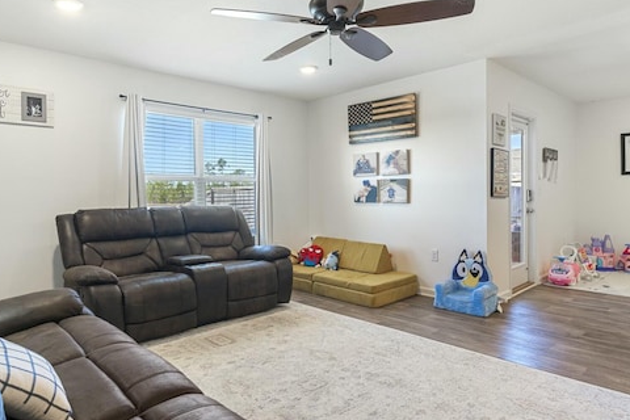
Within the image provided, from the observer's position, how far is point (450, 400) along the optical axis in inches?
94.5

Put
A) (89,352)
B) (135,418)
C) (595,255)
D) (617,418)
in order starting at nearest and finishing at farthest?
1. (135,418)
2. (89,352)
3. (617,418)
4. (595,255)

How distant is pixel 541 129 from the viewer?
5413 millimetres

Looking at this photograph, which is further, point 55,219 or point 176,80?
point 176,80

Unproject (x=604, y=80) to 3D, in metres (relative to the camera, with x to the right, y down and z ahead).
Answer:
(3.51, -1.59, 5.26)

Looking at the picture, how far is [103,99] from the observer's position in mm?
3831

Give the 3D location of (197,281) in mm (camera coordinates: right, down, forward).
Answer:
(-1044, 629, 3458)

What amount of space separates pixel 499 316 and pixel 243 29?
3.48 m

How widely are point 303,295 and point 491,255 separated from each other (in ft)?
6.76

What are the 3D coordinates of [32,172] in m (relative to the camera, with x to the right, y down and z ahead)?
(-2.58, -0.34, 3.39)

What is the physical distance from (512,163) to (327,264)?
258cm

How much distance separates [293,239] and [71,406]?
15.0ft

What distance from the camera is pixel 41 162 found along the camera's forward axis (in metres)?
3.44

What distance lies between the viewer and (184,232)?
413 centimetres

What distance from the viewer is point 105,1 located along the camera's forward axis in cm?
259

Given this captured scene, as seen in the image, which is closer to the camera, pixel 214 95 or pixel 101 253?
pixel 101 253

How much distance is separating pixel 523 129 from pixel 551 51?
4.37 ft

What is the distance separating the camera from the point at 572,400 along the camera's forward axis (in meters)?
2.44

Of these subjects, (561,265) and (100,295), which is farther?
(561,265)

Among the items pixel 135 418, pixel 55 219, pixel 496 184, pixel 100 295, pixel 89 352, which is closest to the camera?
pixel 135 418

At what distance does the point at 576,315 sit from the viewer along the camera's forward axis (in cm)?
409

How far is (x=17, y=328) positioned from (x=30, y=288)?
5.94ft

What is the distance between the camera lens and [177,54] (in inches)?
145
